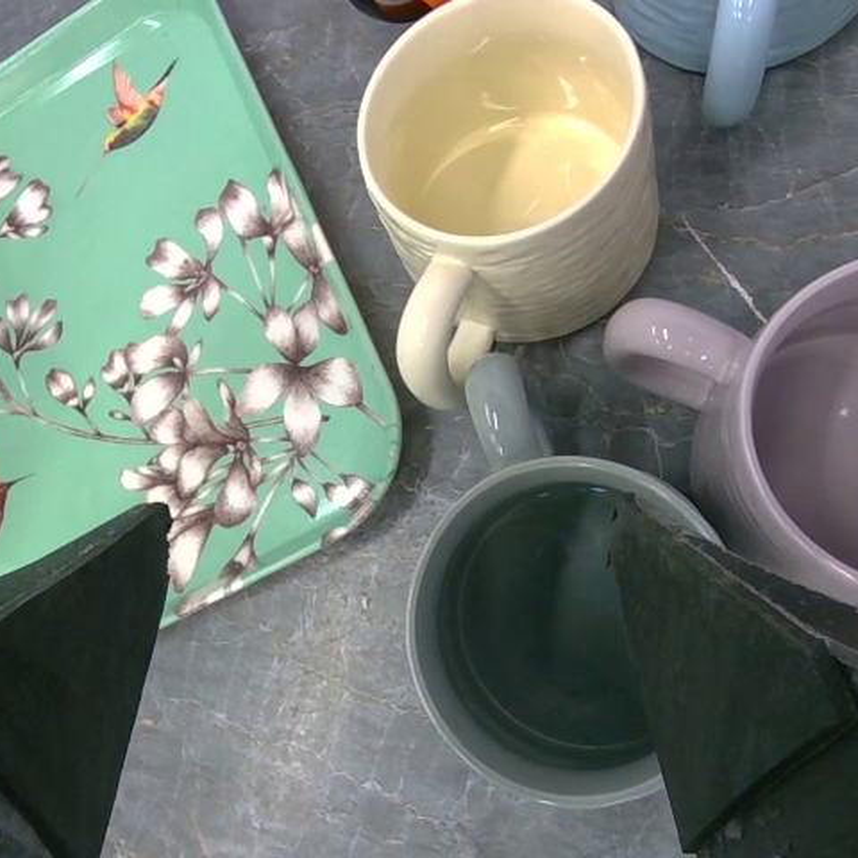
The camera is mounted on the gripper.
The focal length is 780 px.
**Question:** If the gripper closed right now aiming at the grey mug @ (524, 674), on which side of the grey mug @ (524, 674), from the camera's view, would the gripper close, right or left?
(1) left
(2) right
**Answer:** (1) left

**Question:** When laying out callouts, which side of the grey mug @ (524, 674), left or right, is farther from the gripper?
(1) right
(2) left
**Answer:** (1) right

